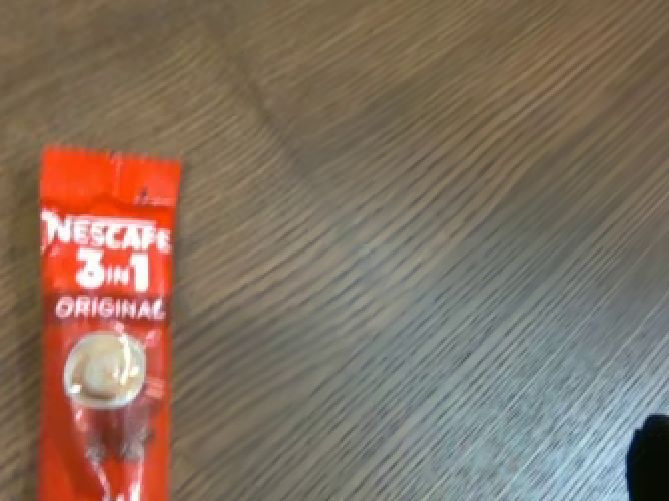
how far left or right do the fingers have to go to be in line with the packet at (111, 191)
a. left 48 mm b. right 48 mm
a. left 48 mm
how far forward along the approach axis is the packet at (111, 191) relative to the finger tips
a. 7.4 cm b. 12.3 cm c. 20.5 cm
a. 7.4 cm
